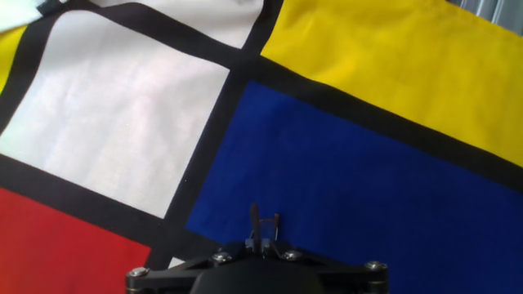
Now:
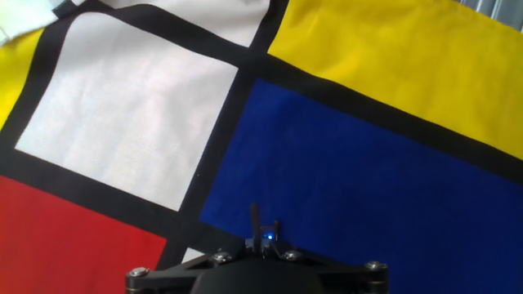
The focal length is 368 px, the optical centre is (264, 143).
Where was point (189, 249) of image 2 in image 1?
[174, 259]
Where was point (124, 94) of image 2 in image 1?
[110, 95]
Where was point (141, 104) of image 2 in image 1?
[128, 106]
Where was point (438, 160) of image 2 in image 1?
[437, 168]
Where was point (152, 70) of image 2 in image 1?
[140, 71]
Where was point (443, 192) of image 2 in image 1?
[442, 201]
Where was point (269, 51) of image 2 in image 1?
[262, 53]
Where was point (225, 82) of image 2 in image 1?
[215, 84]
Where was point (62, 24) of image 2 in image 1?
[46, 21]
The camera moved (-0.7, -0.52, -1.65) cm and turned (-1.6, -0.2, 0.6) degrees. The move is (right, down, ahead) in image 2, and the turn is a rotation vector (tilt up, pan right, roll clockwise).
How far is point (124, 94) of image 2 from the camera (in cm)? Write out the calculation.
In image 1: (110, 95)
Lens distortion: small
Without the rotation = (110, 95) rotated by (1.6, 0.2, -0.6) degrees = (110, 86)
Shift in x = 110 − 124 = -14 px
Pixels from centre = 110 − 264 = -154 px
Depth = (focal length × move right − pixels from centre × move ahead) ÷ shift = (368 × (-0.7) − (-154) × (-1.65)) ÷ (-14) = (-257.6 − 254.1) ÷ (-14) = -511.7 ÷ (-14) = 36.5 cm
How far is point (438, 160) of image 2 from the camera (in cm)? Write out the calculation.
In image 1: (437, 168)
Lens distortion: small
Without the rotation = (437, 168) rotated by (1.6, 0.2, -0.6) degrees = (439, 156)
Shift in y = 156 − 160 = -4 px, too small to triangulate
Estimated depth ≈ 39.0 cm
